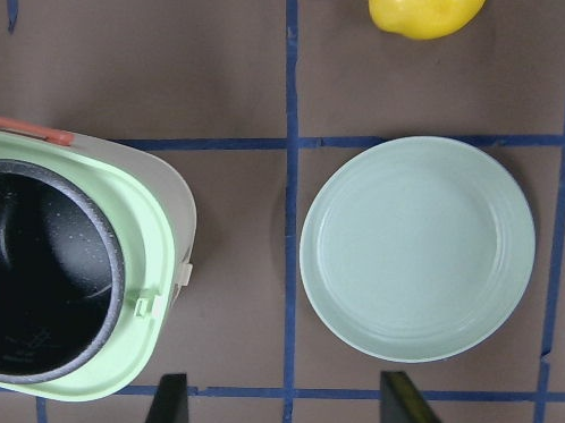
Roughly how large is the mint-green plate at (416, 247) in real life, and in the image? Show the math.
True size ≈ 20.3 cm
Edges: (301, 249), (534, 249)
Size in pixels = 534 − 301 = 233 px
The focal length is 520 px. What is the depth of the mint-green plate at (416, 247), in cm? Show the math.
Depth = focal length × true size / size in pixels = 520 × 20.3 / 233 = 45.3 cm
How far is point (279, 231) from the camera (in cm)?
48.5
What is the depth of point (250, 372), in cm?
50.9
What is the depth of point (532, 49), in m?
0.445
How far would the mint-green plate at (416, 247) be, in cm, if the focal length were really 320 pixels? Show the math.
Depth = focal length × true size / size in pixels = 320 × 20.3 / 233 = 27.9 cm
